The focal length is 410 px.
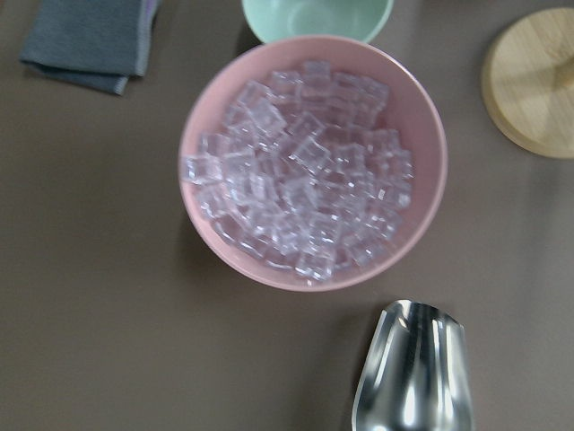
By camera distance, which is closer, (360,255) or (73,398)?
(360,255)

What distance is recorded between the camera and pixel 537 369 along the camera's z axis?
367 mm

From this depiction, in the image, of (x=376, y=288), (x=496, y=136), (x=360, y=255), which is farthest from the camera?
(x=496, y=136)

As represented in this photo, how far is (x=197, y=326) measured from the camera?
0.38m

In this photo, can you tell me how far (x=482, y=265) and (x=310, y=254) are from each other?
0.17 metres

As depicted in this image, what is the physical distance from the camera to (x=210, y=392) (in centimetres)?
37.0

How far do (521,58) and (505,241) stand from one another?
0.560ft

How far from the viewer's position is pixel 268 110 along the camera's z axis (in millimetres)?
343

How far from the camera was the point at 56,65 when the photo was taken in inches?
16.01

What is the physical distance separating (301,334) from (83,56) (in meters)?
0.34

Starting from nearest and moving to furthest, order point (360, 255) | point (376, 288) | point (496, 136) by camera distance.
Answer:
1. point (360, 255)
2. point (376, 288)
3. point (496, 136)

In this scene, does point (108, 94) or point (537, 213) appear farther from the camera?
point (108, 94)

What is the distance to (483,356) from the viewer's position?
1.213 feet

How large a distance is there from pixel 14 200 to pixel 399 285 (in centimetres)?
37.6

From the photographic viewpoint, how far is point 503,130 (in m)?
0.39

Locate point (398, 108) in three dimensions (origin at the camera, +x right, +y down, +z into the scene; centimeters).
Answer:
(8.8, -8.4, 32.9)

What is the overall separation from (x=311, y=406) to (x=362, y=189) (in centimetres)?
19.1

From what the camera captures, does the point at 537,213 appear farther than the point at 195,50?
No

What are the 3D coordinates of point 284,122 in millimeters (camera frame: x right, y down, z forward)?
(-3, -78, 352)

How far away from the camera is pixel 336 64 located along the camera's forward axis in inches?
13.10

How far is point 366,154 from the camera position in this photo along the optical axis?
0.35 m

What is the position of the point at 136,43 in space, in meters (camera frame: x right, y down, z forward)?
(-0.149, -0.168, 0.408)

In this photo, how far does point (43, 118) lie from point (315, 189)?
283 millimetres
